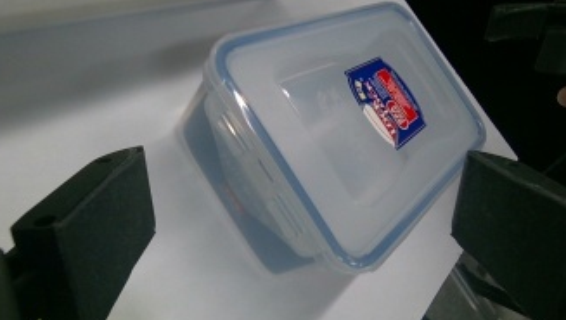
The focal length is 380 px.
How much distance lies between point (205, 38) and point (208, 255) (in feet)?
0.483

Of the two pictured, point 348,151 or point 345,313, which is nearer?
point 348,151

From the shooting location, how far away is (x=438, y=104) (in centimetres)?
25.0

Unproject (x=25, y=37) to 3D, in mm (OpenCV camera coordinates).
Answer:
(-131, -62, 191)

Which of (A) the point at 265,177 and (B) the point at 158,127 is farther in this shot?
(B) the point at 158,127

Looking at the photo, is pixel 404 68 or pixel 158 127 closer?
pixel 158 127

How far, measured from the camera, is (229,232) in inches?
8.21

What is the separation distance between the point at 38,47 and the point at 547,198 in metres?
0.224

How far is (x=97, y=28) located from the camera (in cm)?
21.6

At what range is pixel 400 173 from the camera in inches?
7.80

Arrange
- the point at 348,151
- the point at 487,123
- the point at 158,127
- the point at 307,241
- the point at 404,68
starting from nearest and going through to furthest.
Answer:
the point at 307,241
the point at 348,151
the point at 158,127
the point at 404,68
the point at 487,123

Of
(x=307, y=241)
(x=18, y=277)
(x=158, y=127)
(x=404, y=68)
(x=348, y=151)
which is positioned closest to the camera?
(x=18, y=277)

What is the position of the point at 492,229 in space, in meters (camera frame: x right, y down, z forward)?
(0.051, 0.017, 0.090)

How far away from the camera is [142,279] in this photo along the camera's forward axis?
0.174m

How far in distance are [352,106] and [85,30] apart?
154 mm

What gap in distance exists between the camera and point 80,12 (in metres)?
0.204

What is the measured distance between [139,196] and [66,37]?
0.513ft

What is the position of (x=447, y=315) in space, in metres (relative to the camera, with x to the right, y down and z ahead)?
(0.581, 0.551, 1.302)

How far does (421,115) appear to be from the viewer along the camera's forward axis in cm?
23.1

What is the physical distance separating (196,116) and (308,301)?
0.406ft

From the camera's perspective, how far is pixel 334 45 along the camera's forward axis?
0.212 meters

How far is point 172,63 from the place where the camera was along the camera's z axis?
9.27 inches

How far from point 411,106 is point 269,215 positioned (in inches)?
4.53
